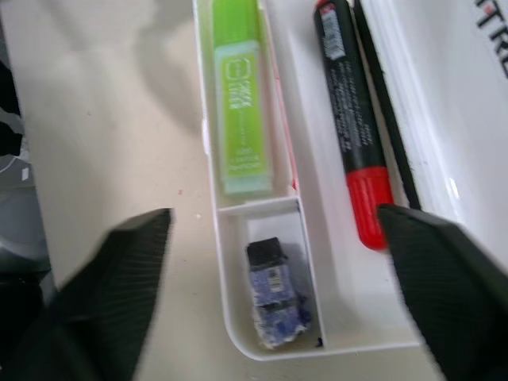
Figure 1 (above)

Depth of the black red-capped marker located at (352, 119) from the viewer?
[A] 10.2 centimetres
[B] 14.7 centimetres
[B] 14.7 centimetres
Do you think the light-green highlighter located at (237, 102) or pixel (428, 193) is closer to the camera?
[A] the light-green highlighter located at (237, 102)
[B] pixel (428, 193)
[B] pixel (428, 193)
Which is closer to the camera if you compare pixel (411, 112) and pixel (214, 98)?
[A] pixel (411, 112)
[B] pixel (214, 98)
[A] pixel (411, 112)
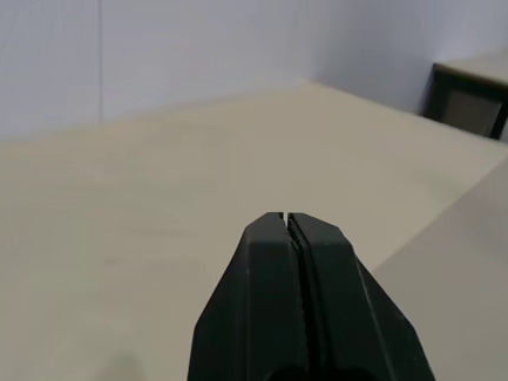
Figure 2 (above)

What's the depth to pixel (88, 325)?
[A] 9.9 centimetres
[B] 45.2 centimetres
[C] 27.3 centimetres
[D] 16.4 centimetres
[C] 27.3 centimetres
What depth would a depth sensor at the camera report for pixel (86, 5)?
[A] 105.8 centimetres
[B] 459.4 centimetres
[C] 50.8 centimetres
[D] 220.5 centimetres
[C] 50.8 centimetres
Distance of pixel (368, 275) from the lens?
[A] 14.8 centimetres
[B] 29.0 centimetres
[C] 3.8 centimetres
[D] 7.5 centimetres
[D] 7.5 centimetres
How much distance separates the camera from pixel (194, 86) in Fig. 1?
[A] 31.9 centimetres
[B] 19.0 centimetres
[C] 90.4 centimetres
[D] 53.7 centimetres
[B] 19.0 centimetres
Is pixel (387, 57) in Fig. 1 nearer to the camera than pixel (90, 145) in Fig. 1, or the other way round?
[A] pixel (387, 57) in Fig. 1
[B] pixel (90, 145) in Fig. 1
[A] pixel (387, 57) in Fig. 1
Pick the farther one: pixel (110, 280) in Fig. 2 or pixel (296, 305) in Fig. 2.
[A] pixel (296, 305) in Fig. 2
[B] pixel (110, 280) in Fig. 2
[B] pixel (110, 280) in Fig. 2
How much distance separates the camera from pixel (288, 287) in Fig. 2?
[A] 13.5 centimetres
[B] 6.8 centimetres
[B] 6.8 centimetres
